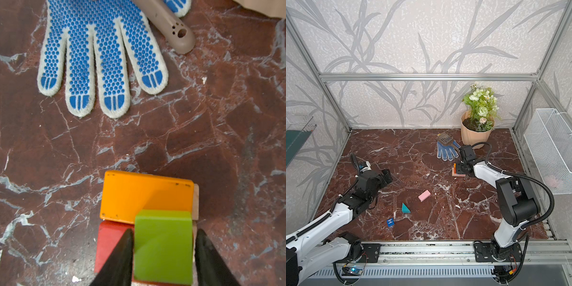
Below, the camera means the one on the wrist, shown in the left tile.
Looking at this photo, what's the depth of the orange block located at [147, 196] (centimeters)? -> It's roughly 10.2 cm from the lens.
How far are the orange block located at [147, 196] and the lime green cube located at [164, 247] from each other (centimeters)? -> They're about 2.8 cm apart.
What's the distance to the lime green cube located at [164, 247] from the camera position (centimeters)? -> Roughly 8.3 cm from the viewpoint.
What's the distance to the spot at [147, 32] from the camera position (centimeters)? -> The camera is 15.2 cm from the spot at [147, 32].
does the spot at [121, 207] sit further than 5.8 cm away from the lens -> yes
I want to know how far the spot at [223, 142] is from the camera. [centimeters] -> 13.5 cm from the camera.
